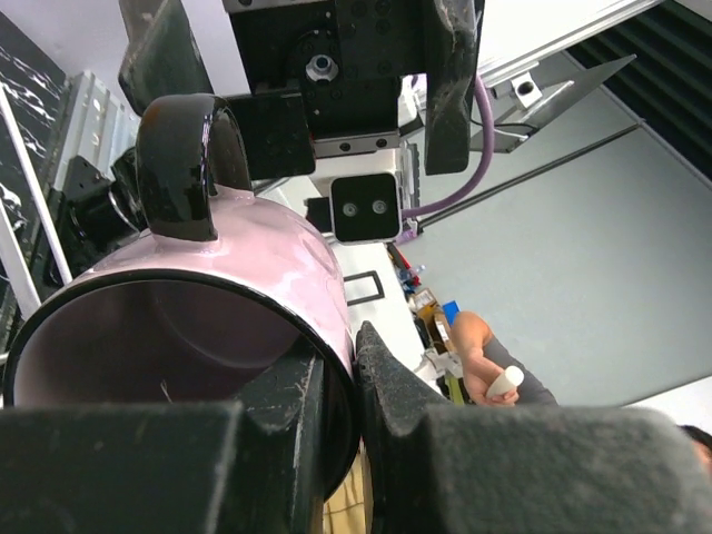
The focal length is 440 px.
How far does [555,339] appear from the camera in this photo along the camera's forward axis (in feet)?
8.514

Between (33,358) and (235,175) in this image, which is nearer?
(33,358)

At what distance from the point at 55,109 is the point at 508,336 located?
8.587ft

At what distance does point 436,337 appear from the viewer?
2.667 metres

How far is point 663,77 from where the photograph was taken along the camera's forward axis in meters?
2.902

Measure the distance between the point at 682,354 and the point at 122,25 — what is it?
9.455 ft

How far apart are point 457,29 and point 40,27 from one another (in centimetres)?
66.7

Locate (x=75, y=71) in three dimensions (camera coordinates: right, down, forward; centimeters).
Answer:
(-39.8, -28.9, 62.7)

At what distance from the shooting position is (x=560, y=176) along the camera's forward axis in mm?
3189

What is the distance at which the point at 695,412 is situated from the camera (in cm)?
215.6

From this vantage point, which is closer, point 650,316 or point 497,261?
point 650,316

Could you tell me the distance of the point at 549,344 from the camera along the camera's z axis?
259.5 cm

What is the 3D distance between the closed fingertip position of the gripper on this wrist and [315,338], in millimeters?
49

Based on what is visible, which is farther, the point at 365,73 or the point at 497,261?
the point at 497,261

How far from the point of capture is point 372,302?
2.736 m

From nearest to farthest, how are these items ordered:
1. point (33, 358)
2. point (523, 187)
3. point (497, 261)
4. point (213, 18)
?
1. point (33, 358)
2. point (213, 18)
3. point (497, 261)
4. point (523, 187)

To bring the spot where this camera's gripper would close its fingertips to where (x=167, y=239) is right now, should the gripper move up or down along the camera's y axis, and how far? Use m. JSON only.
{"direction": "up", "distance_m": 0.026}

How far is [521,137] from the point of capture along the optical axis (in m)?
0.666

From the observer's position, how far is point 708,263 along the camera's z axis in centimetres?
256.6

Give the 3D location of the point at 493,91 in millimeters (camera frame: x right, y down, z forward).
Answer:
(279, -341, 830)

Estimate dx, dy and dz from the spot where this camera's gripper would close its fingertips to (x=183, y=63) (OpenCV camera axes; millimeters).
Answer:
(-58, -94, 8)

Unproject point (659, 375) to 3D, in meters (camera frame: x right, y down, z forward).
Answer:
(1.688, 0.572, 2.333)

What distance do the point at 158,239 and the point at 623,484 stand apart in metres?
0.104

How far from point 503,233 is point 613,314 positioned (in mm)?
874

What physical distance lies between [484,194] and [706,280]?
1.461m

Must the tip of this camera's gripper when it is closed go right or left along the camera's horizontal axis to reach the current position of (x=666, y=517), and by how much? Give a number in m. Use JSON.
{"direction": "right", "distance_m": 0.023}

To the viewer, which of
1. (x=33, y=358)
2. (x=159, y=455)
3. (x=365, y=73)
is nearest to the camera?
(x=159, y=455)
